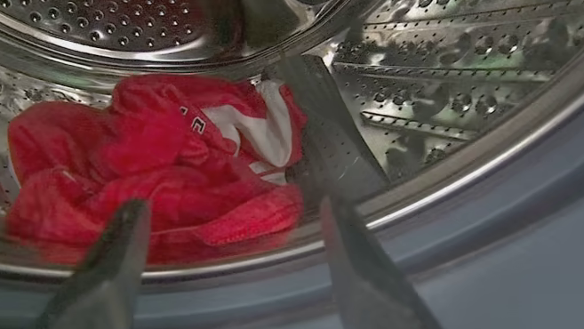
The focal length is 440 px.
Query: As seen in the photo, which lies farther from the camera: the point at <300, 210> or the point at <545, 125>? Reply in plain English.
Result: That would be the point at <300, 210>.
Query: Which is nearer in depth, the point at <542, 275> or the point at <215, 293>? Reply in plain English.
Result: The nearer one is the point at <542, 275>.
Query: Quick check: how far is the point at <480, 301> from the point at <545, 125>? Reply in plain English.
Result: They're about 8cm apart.
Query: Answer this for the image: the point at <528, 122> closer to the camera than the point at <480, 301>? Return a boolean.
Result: False
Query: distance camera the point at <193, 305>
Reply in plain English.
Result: Depth: 18cm.
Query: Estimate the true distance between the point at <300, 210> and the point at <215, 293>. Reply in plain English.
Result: 6cm
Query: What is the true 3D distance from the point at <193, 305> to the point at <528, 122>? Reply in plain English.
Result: Roughly 16cm in a straight line.
